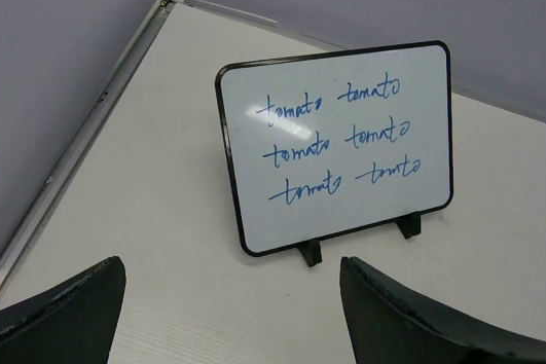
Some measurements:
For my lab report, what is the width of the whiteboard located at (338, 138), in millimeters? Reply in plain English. The whiteboard located at (338, 138) is approximately 204 millimeters in width.
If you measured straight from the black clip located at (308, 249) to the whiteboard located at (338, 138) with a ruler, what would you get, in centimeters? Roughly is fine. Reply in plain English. The black clip located at (308, 249) and the whiteboard located at (338, 138) sit about 13 centimeters from each other.
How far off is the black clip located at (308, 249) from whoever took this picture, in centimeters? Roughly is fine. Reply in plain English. The black clip located at (308, 249) appears at a camera distance of 47 centimeters.
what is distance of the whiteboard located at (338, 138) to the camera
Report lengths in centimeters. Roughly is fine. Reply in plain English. The range from the camera to the whiteboard located at (338, 138) is 46 centimeters.
